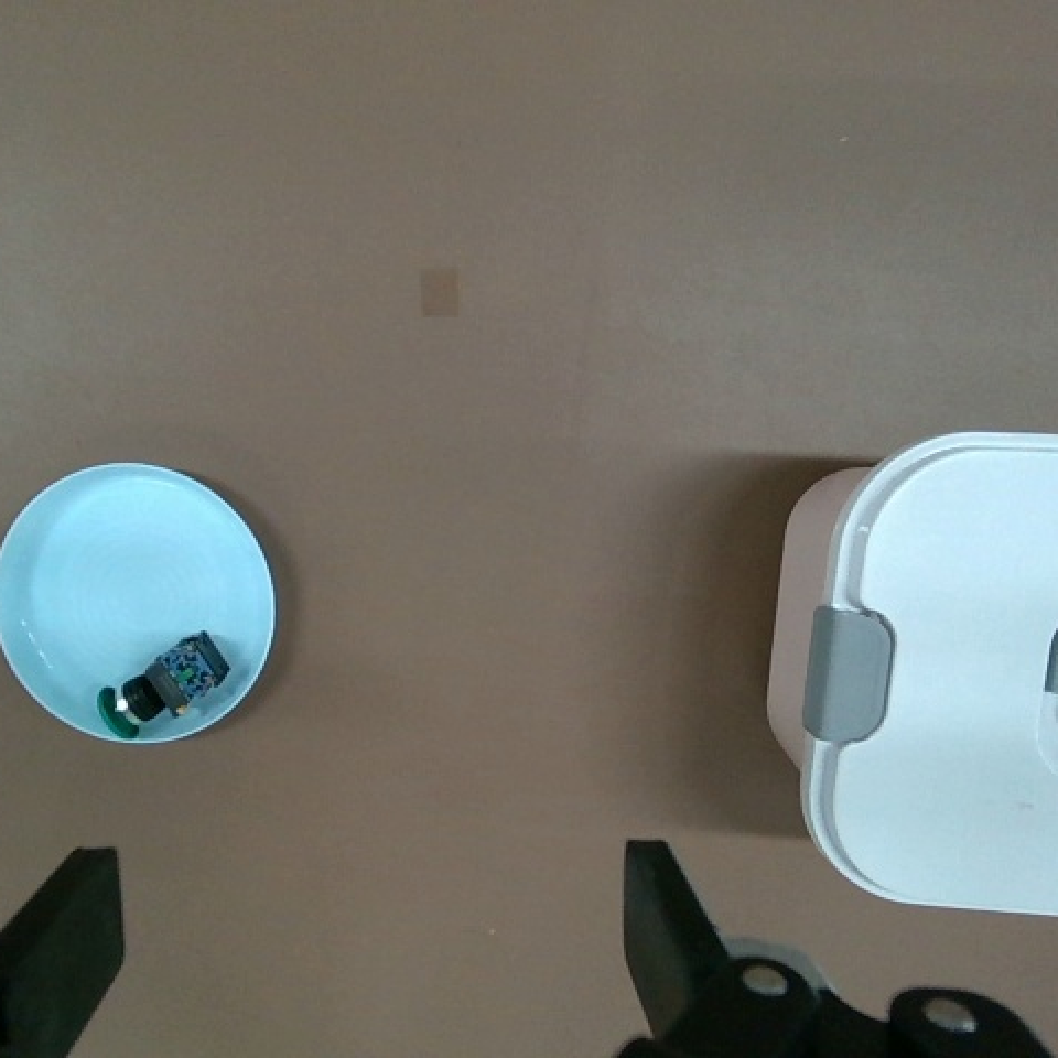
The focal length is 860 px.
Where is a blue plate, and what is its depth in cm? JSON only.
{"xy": [109, 563], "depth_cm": 56.2}
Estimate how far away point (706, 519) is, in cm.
55.1
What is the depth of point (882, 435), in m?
0.540
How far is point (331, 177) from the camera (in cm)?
52.9
